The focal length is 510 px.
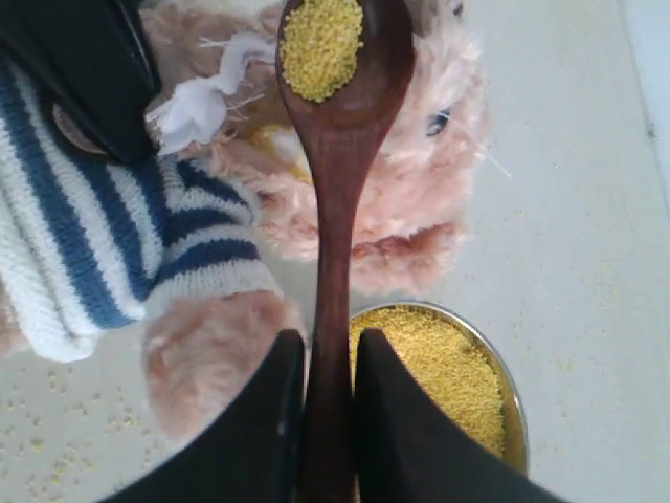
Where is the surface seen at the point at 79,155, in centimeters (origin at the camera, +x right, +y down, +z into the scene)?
(-7.2, -2.1, 14.8)

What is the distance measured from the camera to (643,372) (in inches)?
16.12

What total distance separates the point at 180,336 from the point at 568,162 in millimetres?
365

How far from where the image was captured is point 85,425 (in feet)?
0.787

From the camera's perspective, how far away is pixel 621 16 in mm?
488

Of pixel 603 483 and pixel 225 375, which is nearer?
pixel 225 375

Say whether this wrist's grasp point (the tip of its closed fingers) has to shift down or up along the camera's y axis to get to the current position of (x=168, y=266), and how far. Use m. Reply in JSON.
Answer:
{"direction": "up", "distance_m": 0.021}

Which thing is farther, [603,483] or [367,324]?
[603,483]

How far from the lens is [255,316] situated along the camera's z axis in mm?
158

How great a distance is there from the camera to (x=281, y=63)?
105 millimetres

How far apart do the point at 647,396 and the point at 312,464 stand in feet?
1.347

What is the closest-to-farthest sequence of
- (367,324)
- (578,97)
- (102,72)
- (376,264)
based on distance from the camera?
(102,72), (376,264), (367,324), (578,97)

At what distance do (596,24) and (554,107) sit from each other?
113mm

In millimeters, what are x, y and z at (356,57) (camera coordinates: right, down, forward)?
(5, -35, 104)

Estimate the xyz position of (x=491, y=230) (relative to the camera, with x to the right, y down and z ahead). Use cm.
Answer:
(11.3, 0.0, 36.8)

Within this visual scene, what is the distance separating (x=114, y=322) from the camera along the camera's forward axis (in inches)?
6.22

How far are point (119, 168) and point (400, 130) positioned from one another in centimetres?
8.3

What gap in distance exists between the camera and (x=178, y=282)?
0.154 metres

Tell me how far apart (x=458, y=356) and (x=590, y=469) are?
18.6cm

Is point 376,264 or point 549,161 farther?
point 549,161

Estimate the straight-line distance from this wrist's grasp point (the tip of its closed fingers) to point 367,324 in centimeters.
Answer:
12.9

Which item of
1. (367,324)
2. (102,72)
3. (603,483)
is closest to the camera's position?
(102,72)

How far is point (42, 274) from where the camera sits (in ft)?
0.466

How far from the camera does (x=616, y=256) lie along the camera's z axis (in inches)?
16.51

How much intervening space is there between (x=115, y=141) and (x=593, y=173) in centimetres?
39.1

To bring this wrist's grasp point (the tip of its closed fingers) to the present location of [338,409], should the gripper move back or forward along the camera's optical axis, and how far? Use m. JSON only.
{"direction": "back", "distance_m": 0.025}

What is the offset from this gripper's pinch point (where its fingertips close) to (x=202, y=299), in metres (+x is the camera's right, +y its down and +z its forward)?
(-0.038, -0.012, 0.033)
